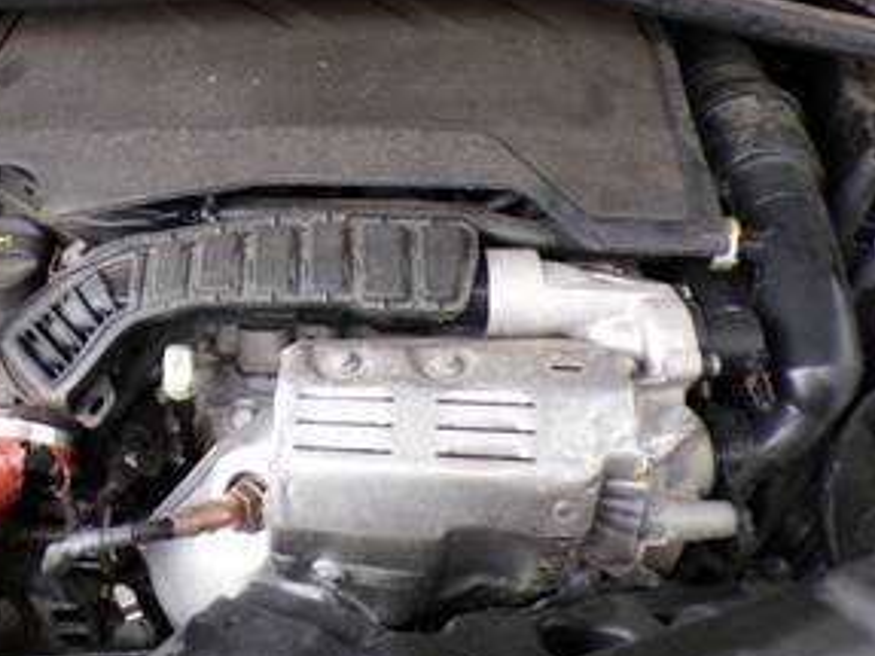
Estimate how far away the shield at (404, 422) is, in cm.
66.5
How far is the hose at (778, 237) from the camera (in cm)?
70.0
